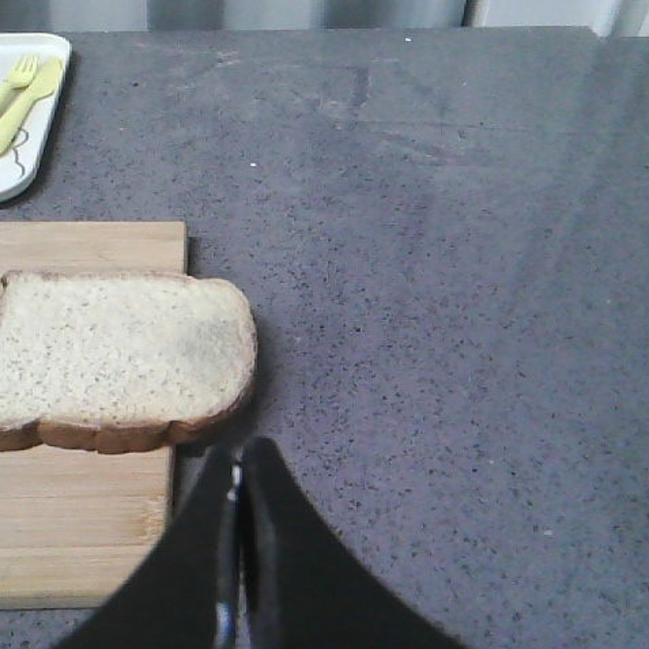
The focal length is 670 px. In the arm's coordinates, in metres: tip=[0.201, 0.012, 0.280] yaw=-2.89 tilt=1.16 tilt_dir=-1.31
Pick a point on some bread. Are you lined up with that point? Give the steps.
Bread: pixel (120, 361)
Spot straight below the gripper: below the image
Offset right in the image ≈ -0.065 m
Offset up in the image ≈ 0.159 m
Image right, in the arm's axes = (cos(yaw), sin(yaw)) = (cos(-2.89), sin(-2.89)) = (-0.969, -0.249)
Image up, in the arm's axes = (-sin(yaw), cos(yaw)) = (0.249, -0.969)
Move = offset right * image right + offset up * image up = -0.065 * (-0.969, -0.249) + 0.159 * (0.249, -0.969) = (0.103, -0.138) m
Target = tip + move = (0.201, 0.012) + (0.103, -0.138) = (0.304, -0.126) m
Length of the move = sqrt(0.103^2 + (-0.138)^2) = 0.172 m
Lined up (within 0.02 m)? 0.172 >= 0.02, so no
